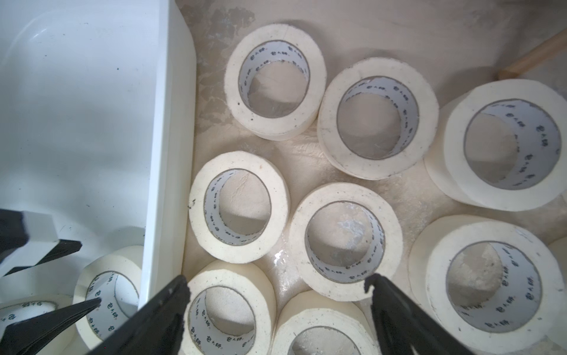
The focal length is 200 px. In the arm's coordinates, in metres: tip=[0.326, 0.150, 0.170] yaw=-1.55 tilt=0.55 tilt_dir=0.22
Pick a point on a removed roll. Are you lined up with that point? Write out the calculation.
Removed roll: pixel (237, 248)
Spot straight below the gripper: (294, 235)
Error right in the image: about -0.064 m
Error up in the image: about -0.017 m
Image right, in the arm's axes = (cos(yaw), sin(yaw)) = (cos(-1.55), sin(-1.55)) = (0.021, -1.000)
Image up, in the arm's axes = (-sin(yaw), cos(yaw)) = (1.000, 0.021)
Move = error right * image right + error up * image up = -0.064 * (0.021, -1.000) + (-0.017) * (1.000, 0.021) = (-0.018, 0.064) m
Goal = tip + move = (0.326, 0.150) + (-0.018, 0.064) = (0.308, 0.214) m
Length of the move = sqrt((-0.018)^2 + 0.064^2) = 0.066 m
Lined up (within 0.02 m)? 0.066 >= 0.02, so no
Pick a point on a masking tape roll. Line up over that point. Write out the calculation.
Masking tape roll: pixel (278, 42)
Spot straight below the gripper: (294, 235)
Error right in the image: about -0.019 m
Error up in the image: about 0.198 m
Image right, in the arm's axes = (cos(yaw), sin(yaw)) = (cos(-1.55), sin(-1.55)) = (0.021, -1.000)
Image up, in the arm's axes = (-sin(yaw), cos(yaw)) = (1.000, 0.021)
Move = error right * image right + error up * image up = -0.019 * (0.021, -1.000) + 0.198 * (1.000, 0.021) = (0.198, 0.023) m
Goal = tip + move = (0.326, 0.150) + (0.198, 0.023) = (0.524, 0.173) m
Length of the move = sqrt(0.198^2 + 0.023^2) = 0.199 m
Lined up before moving (within 0.02 m)? 0.199 >= 0.02, so no
